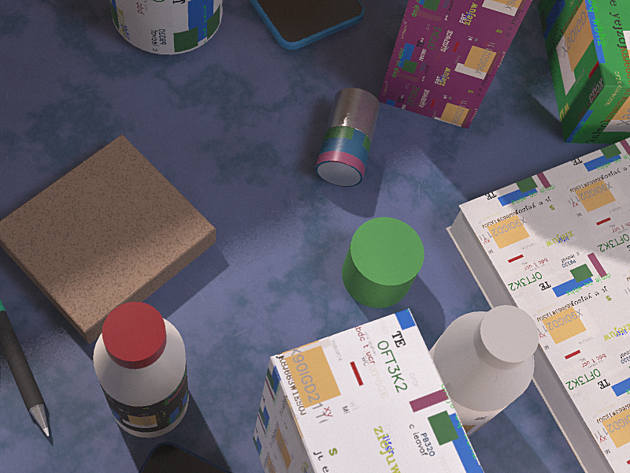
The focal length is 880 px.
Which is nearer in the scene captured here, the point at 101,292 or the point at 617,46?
the point at 101,292

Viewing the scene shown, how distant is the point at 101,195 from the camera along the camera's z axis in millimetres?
568

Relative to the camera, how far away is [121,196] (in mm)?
569

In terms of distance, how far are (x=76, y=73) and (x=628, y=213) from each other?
394 millimetres

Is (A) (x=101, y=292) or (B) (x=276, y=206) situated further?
(B) (x=276, y=206)

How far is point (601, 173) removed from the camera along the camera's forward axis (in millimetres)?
601

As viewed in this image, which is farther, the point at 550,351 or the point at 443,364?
the point at 550,351

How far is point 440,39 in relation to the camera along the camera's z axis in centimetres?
57.1

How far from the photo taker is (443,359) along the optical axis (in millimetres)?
471

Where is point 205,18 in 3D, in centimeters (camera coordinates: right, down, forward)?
(-7.7, -15.3, 62.2)

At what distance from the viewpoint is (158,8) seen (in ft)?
1.944

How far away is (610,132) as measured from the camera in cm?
64.1

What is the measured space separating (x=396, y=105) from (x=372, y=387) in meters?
0.310

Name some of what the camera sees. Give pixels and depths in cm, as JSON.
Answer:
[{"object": "battery", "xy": [348, 137], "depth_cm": 59.4}, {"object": "cylinder", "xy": [382, 262], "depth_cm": 55.1}, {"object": "bottle", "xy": [486, 362], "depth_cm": 44.6}]

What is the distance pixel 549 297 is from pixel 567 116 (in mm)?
158

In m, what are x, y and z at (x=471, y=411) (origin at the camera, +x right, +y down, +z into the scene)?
(0.085, 0.095, 0.480)

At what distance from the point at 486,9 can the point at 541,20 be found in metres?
0.179

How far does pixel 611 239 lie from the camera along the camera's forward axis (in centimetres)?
58.0
